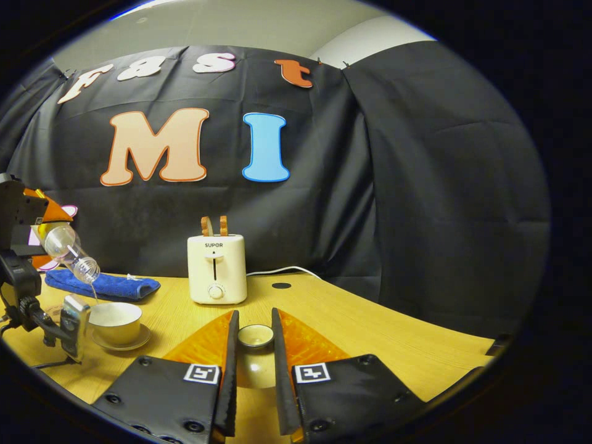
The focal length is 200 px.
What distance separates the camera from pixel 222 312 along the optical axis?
365mm

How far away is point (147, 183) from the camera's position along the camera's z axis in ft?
1.704

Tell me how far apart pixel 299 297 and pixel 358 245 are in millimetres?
476

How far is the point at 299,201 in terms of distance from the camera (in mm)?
763

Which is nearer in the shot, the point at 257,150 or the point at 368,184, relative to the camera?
the point at 257,150

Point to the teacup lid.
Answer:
[256, 338]

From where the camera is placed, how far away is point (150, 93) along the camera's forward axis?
0.474 meters

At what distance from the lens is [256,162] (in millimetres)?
699

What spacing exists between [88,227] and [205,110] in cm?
70.1

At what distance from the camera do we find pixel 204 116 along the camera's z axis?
594mm

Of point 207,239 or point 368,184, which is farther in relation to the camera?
point 368,184

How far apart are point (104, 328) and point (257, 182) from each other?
0.681m

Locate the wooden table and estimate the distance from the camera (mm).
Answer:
[356, 333], 282 mm

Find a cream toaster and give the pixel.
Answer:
(216, 269)

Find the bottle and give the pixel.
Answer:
(69, 250)

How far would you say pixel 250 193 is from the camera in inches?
27.92

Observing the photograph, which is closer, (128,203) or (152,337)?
(152,337)

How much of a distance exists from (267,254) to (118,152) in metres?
0.722

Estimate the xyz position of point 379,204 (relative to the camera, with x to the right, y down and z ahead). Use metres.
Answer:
(0.386, -0.090, 0.845)

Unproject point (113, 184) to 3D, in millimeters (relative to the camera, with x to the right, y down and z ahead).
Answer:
(-619, -159, 455)

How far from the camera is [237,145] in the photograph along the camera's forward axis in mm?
666
